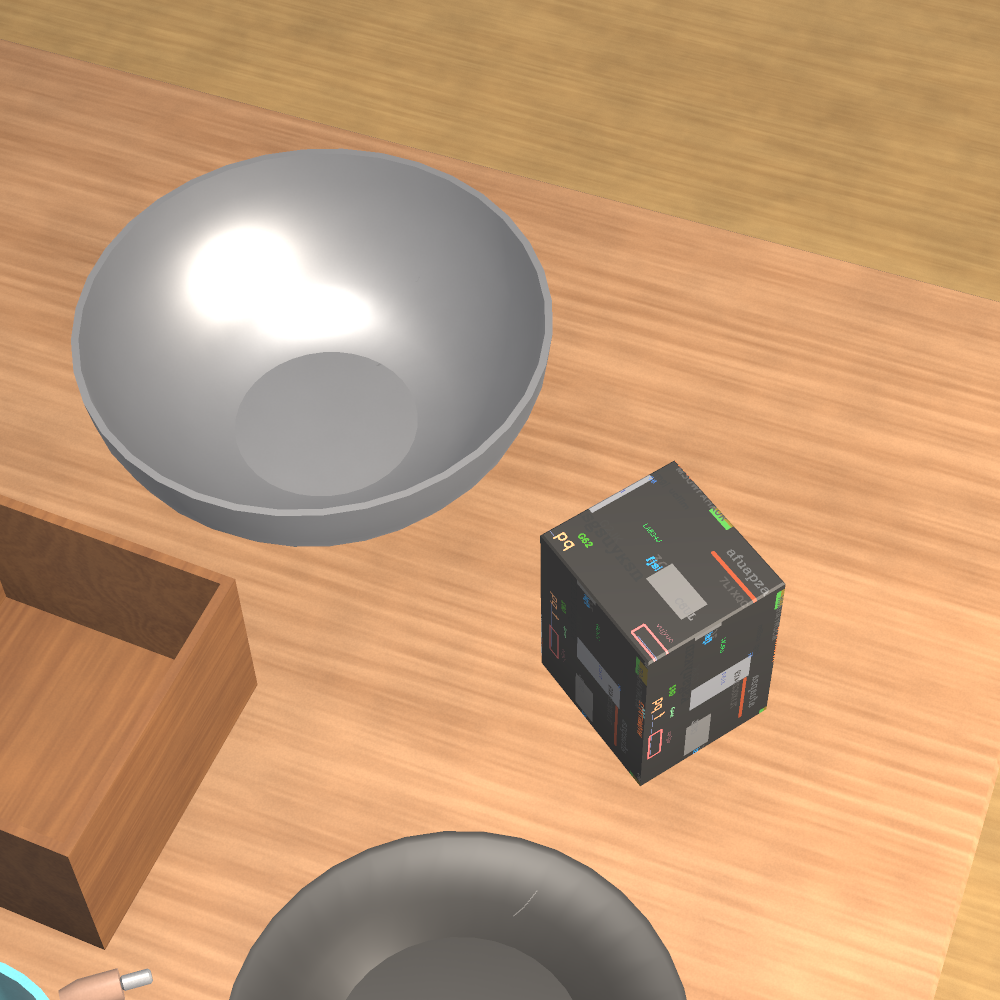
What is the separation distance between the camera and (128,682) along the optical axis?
2.774 ft

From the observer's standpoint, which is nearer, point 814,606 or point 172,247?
point 814,606

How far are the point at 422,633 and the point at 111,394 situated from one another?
160mm

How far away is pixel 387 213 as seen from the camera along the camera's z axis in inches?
36.76

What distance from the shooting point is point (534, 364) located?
87.7 cm

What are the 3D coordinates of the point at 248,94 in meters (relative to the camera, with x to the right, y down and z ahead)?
(-0.227, -0.366, 1.973)

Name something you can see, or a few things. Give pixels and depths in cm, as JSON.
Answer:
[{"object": "bowl", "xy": [313, 344], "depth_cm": 94.1}]

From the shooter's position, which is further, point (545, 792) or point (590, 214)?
point (590, 214)

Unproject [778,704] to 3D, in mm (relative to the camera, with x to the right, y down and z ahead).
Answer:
(107, 78, 837)

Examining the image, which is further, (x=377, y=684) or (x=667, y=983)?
(x=377, y=684)

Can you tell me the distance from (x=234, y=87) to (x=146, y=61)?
91 mm

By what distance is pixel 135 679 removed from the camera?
846mm

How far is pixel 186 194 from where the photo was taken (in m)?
0.910

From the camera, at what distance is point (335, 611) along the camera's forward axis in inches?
34.11

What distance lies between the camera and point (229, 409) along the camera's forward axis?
92.2cm

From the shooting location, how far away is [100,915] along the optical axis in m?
0.768

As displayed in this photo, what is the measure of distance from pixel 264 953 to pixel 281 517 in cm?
15.9

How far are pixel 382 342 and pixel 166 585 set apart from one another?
0.182 meters
